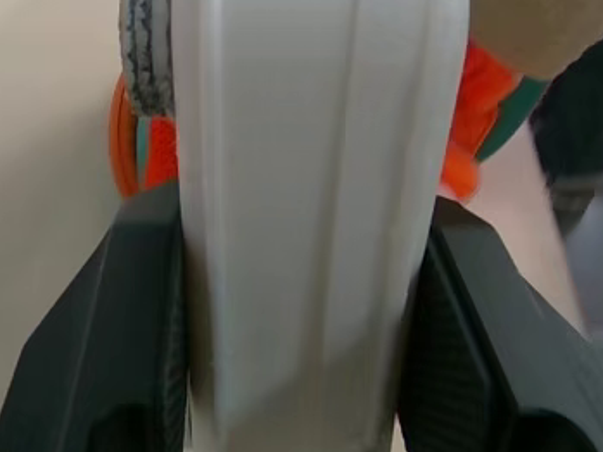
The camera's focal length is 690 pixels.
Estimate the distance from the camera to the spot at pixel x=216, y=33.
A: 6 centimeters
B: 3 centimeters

A

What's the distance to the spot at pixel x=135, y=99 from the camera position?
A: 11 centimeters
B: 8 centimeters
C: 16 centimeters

B

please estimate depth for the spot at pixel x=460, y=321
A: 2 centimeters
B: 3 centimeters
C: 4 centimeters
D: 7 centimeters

D

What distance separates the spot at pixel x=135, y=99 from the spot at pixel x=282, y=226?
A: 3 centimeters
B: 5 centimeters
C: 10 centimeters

A

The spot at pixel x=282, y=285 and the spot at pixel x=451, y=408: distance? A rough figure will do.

2 centimeters

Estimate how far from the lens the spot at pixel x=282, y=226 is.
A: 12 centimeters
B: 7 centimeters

B

